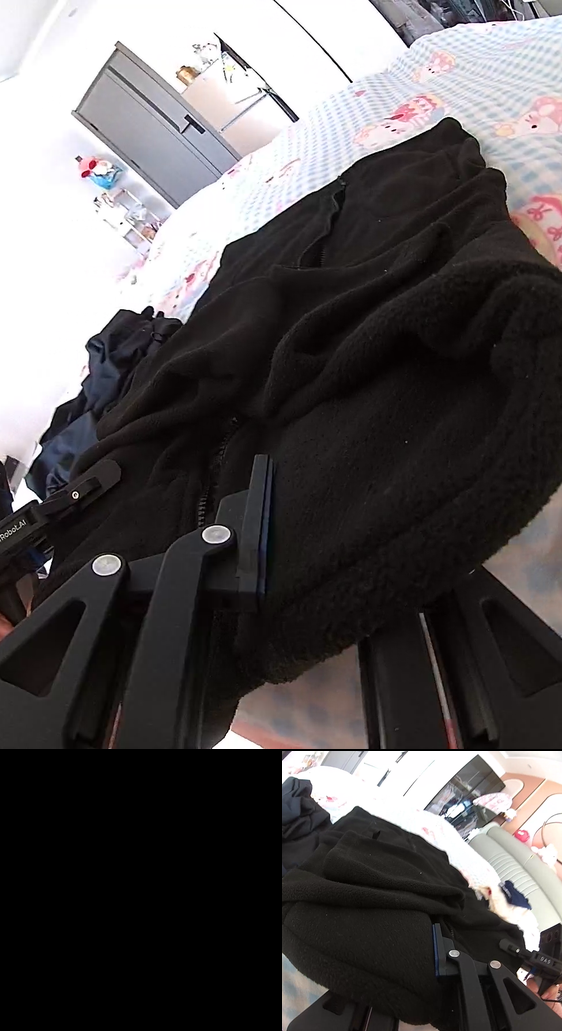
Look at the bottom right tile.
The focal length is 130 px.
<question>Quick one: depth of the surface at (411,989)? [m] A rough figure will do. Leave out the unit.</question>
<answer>0.06</answer>
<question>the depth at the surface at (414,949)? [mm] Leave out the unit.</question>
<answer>88</answer>
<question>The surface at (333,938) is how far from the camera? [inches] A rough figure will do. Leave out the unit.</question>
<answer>3</answer>
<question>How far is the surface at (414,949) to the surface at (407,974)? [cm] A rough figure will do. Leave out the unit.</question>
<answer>2</answer>
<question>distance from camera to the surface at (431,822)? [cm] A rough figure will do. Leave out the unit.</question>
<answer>101</answer>
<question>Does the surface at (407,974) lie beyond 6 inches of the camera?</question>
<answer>no</answer>
